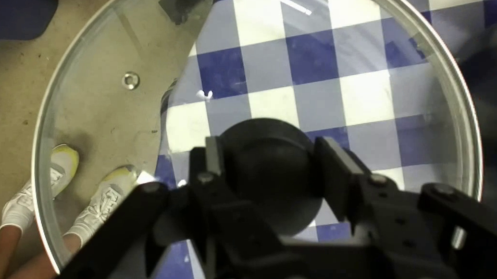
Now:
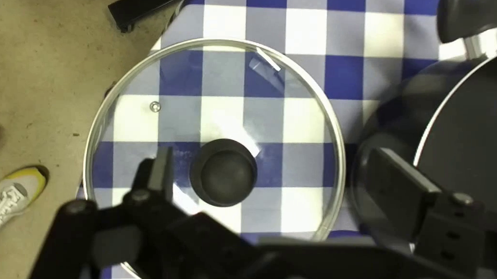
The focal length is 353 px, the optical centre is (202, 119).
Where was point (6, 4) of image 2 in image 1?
[70, 23]
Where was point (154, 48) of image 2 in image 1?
[191, 54]
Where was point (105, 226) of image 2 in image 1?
on the gripper
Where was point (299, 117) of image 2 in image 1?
[361, 95]
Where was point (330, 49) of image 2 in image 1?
[386, 12]
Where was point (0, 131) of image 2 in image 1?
[90, 139]
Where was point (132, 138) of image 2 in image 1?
[188, 146]
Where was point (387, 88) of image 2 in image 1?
[467, 40]
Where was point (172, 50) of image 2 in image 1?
[209, 53]
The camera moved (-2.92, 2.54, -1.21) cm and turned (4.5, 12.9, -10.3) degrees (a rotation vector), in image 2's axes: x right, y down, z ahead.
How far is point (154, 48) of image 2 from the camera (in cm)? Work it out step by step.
Same point in image 1: (191, 54)
Lens distortion: small
Without the rotation = (191, 54) rotated by (-4.5, -12.9, 10.3) degrees = (120, 73)
Shift in x = 120 - 154 = -34 px
Pixels from centre = 120 - 202 = -82 px
Depth = (focal length * move right - pixels from centre * move ahead) / shift = (353 * (-2.92) - (-82) * (-1.21)) / (-34) = (-1030.76 - 99.22) / (-34) = -1129.98 / (-34) = 33.2 cm
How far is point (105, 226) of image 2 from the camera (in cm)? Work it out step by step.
Same point in image 1: it moves with the camera, so can't triangulate
Estimated depth ≈ 10.8 cm
